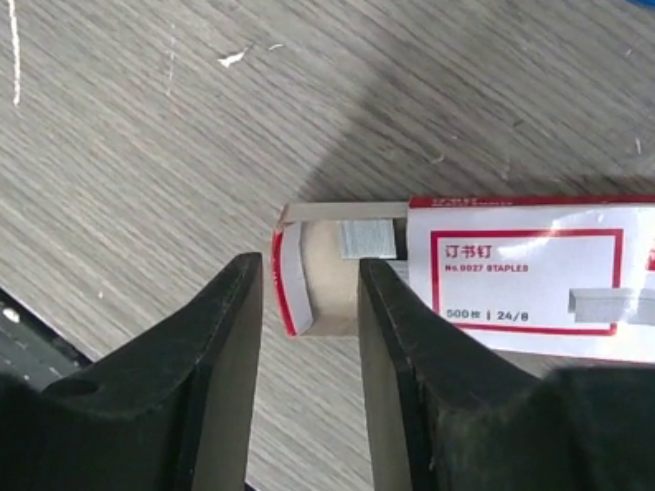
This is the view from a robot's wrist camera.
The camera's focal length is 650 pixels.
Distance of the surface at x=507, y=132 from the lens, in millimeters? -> 156 mm
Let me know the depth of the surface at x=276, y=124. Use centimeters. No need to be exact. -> 17 cm
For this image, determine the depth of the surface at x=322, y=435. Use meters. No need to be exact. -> 0.20 m
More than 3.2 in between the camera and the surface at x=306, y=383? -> yes
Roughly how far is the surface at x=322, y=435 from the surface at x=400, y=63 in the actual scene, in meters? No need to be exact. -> 0.12 m
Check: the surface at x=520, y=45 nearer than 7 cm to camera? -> no
